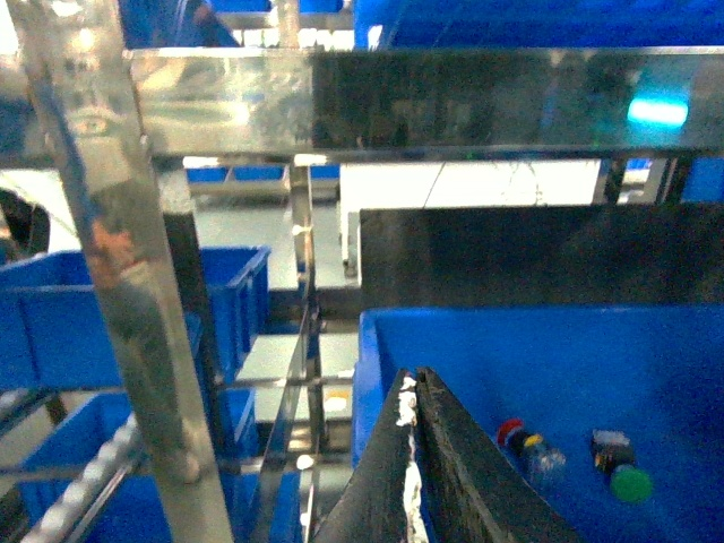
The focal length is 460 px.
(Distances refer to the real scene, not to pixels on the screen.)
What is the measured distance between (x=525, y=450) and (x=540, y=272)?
0.634 ft

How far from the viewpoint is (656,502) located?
0.455m

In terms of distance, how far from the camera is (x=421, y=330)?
49.9cm

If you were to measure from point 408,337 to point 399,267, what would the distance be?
0.254ft

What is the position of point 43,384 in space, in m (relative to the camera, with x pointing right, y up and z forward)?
(-0.509, -0.160, 0.701)

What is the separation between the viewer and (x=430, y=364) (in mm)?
513

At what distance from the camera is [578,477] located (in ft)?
1.590

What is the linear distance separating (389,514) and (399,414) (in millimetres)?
20

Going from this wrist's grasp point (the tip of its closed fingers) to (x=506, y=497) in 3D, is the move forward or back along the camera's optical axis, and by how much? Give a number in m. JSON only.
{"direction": "back", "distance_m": 0.036}

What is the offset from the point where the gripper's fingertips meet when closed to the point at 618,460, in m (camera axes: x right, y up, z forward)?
(0.244, -0.163, 0.368)

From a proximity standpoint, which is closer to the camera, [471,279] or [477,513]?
[477,513]

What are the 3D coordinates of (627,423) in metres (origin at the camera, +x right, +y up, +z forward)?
(0.308, -0.173, 0.551)

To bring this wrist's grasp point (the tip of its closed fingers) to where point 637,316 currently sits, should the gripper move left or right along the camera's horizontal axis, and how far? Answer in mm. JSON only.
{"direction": "right", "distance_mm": 284}

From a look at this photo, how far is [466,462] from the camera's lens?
0.070 metres

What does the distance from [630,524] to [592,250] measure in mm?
274

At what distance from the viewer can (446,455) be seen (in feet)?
0.249

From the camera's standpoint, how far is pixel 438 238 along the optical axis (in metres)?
0.487

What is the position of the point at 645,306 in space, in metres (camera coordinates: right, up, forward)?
(0.302, -0.028, 0.505)

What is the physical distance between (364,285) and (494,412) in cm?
21.7

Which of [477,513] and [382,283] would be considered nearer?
[477,513]

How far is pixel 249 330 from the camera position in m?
0.837

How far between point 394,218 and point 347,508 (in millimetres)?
428

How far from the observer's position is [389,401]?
84mm

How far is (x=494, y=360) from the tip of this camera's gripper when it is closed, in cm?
44.0

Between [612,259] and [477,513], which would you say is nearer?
[477,513]
